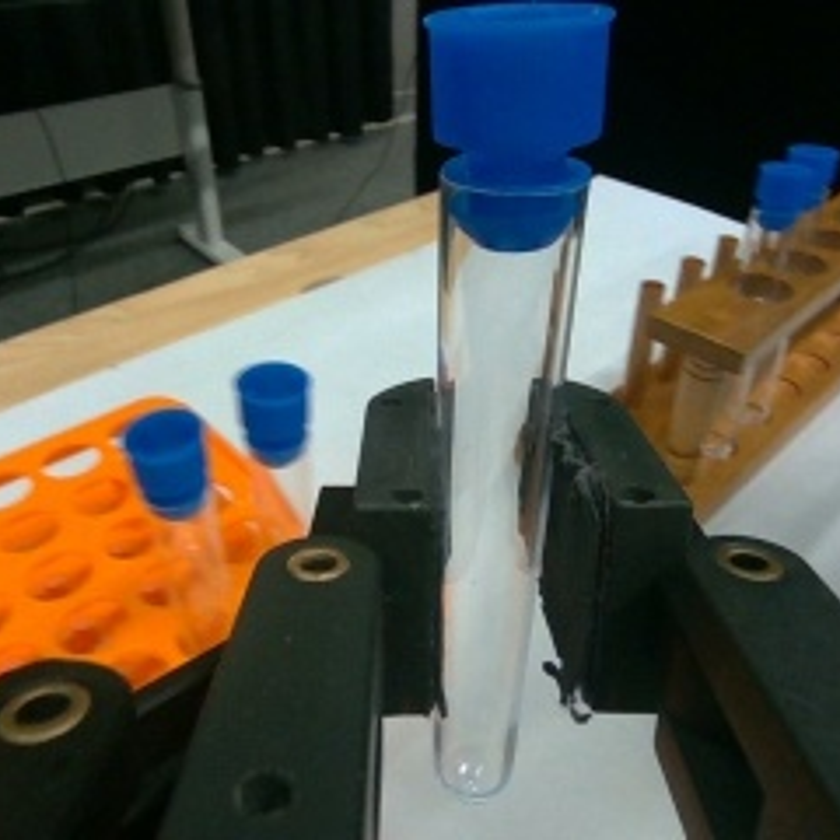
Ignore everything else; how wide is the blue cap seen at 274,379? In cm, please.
About 1.3 centimeters.

